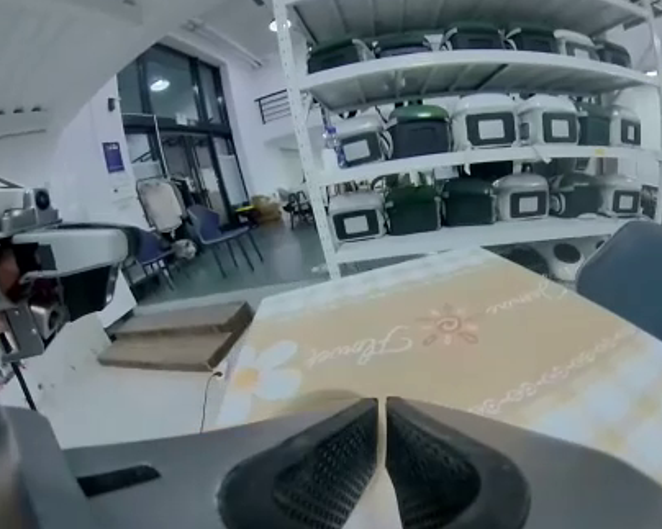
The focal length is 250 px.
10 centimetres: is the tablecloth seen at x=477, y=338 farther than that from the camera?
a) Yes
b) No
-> a)
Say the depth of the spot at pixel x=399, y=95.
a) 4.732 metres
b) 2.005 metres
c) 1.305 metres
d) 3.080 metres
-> c)
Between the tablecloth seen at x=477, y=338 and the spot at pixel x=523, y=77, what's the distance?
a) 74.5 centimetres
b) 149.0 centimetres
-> b)
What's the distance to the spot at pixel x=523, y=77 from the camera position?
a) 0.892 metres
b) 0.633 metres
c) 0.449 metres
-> a)
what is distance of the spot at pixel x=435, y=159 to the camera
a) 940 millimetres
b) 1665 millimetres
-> a)
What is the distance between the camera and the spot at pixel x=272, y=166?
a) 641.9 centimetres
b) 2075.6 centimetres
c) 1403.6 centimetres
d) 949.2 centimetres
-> a)
